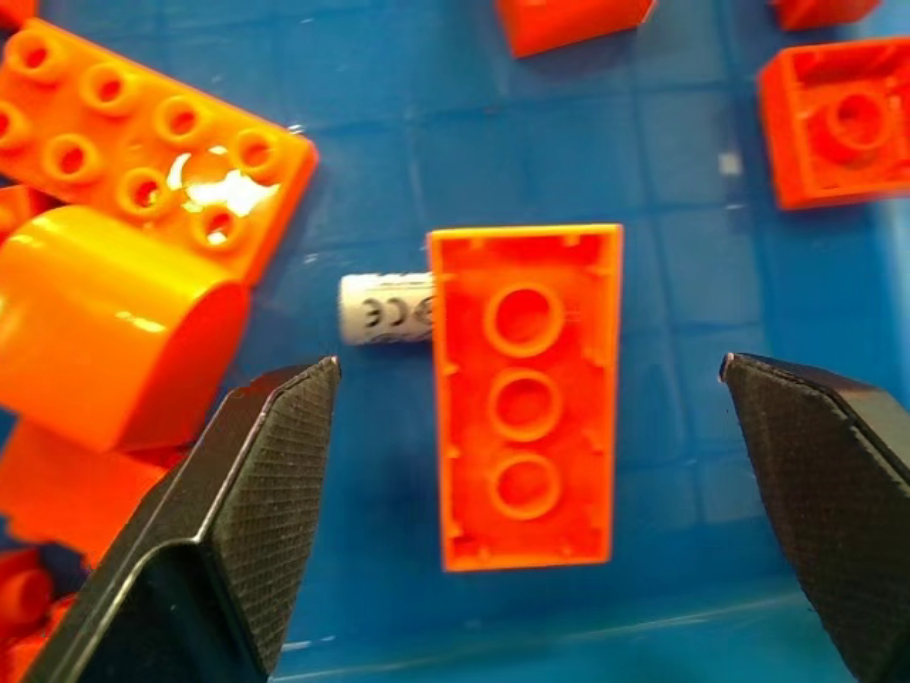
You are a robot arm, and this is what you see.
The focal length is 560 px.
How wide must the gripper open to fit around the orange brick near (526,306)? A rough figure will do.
Probably around 0.03 m.
